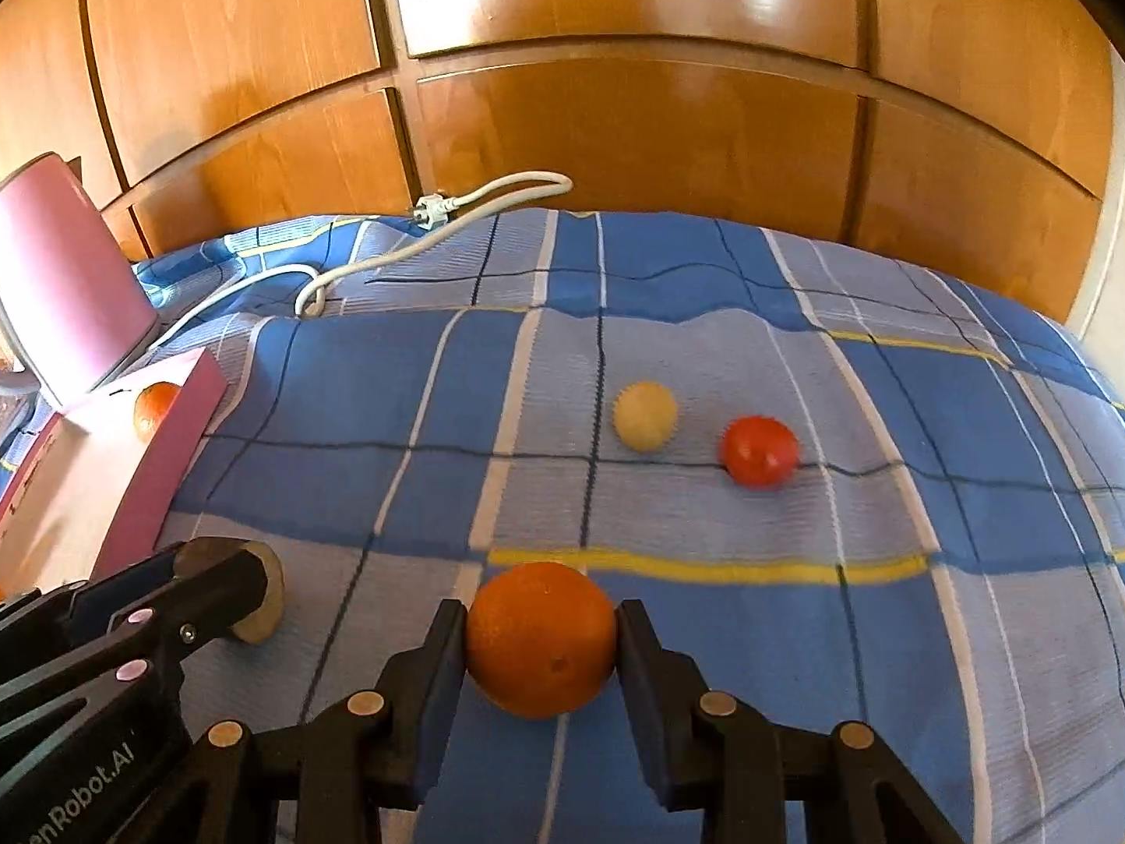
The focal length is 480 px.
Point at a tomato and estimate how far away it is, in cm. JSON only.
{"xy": [759, 451], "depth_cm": 16.0}
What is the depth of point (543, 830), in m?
0.101
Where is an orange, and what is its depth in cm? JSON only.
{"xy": [541, 640], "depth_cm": 10.1}
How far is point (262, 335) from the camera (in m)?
0.249
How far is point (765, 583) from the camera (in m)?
0.143
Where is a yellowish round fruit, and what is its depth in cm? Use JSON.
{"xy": [646, 416], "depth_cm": 17.8}
